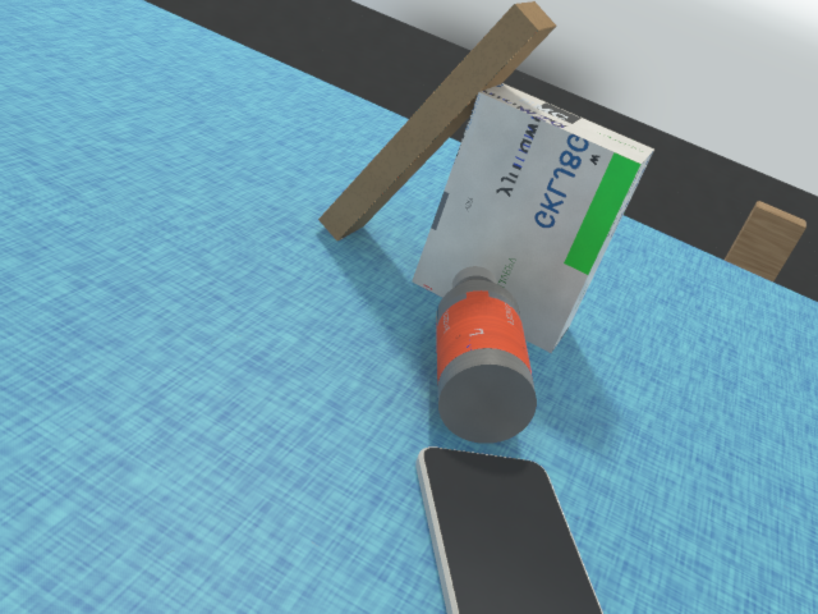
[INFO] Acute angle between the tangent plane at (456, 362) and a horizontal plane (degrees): 57°
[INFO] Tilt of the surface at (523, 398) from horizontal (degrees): 90°
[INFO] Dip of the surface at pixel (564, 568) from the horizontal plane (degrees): 0°
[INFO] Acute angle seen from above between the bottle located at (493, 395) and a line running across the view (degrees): 89°
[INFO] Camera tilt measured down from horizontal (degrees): 29°
